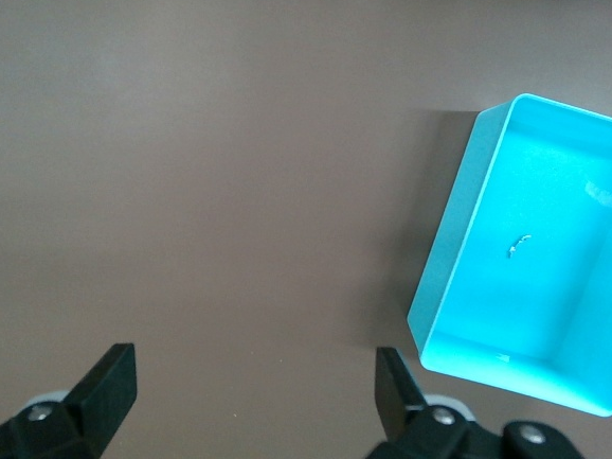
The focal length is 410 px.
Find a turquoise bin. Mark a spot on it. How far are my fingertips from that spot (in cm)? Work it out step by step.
Where the fingertips would meet: pixel (259, 355), depth ~ 16.4 cm
Turquoise bin: pixel (515, 311), depth ~ 56.3 cm
Forward = object depth - fingertip depth = 56.3 - 16.4 = 39.9 cm
Right of the fingertips ~ 32.8 cm
Down from the fingertips ~ 8.6 cm
Distance = sqrt(forward**2 + right**2 + down**2) = sqrt(39.9**2 + 32.8**2 + 8.6**2) = 52.4 cm
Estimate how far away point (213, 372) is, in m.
0.59
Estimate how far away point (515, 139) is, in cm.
52.8
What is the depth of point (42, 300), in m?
0.57
